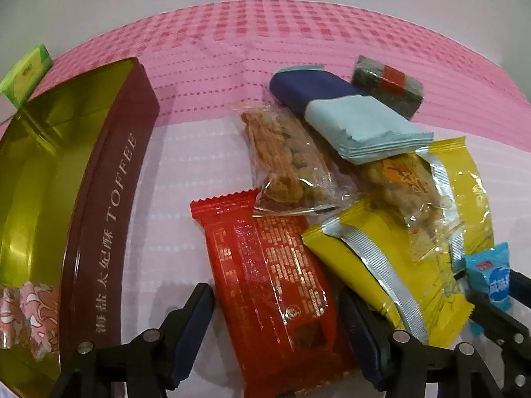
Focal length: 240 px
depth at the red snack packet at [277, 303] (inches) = 4
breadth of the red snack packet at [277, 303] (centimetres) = 5
